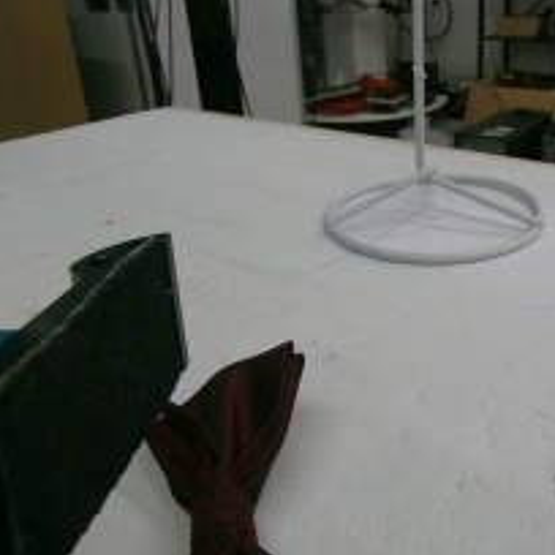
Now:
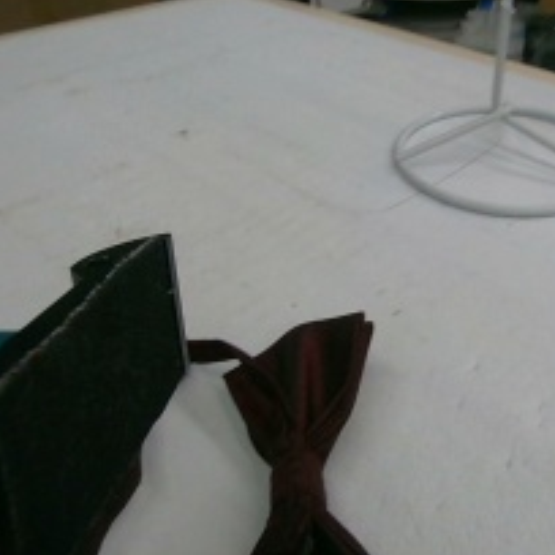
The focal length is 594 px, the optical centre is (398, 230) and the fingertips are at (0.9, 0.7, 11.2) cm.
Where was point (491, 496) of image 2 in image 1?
[443, 519]
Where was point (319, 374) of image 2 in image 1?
[246, 409]
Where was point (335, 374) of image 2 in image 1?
[264, 406]
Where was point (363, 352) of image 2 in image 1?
[293, 382]
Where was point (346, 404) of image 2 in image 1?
[276, 433]
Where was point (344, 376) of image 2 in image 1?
[272, 405]
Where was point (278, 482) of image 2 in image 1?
[200, 520]
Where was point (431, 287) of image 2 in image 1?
[367, 330]
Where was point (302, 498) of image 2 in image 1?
[226, 530]
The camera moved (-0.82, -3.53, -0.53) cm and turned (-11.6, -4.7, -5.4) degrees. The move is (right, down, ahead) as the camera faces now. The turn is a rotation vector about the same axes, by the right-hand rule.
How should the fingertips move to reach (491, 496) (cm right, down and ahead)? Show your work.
In image 1: (443, 519)
Lens distortion: small
With the camera's turn undone = (443, 519) rotated by (11.6, 4.7, 5.4) degrees = (467, 388)
Shift in y = 388 - 496 = -108 px
Pixels from centre = 388 - 230 = 158 px
Depth = (focal length * move down - pixels from centre * move ahead) / shift = (594 * (-3.53) - 158 * (-0.53)) / (-108) = (-2096.82 - (-83.74)) / (-108) = -2013.08 / (-108) = 18.6 cm
Right of the camera = (x - centre x) * depth / focal length = (491 - 398) * 18.6 / 594 = 2.9 cm
Down from the camera = (y - centre y) * depth / focal length = (496 - 230) * 18.6 / 594 = 8.3 cm
Offset = (right, down, depth) - fingertips = (2.9, 8.3, 18.6) - (0.9, 0.7, 11.2) = (2.0, 7.6, 7.4) cm
Would the fingertips close on that exact spot? no
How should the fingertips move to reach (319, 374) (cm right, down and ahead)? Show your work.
In image 1: (246, 409)
Lens distortion: small
With the camera's turn undone = (246, 409) rotated by (11.6, 4.7, 5.4) degrees = (292, 270)
Shift in y = 270 - 374 = -104 px
Pixels from centre = 270 - 230 = 40 px
Depth = (focal length * move down - pixels from centre * move ahead) / shift = (594 * (-3.53) - 40 * (-0.53)) / (-104) = (-2096.82 - (-21.2)) / (-104) = -2075.62 / (-104) = 20.0 cm
Right of the camera = (x - centre x) * depth / focal length = (319 - 398) * 20.0 / 594 = -2.7 cm
Down from the camera = (y - centre y) * depth / focal length = (374 - 230) * 20.0 / 594 = 4.8 cm
Offset = (right, down, depth) - fingertips = (-2.7, 4.8, 20.0) - (0.9, 0.7, 11.2) = (-3.6, 4.1, 8.8) cm
Would the fingertips close on that exact spot? no
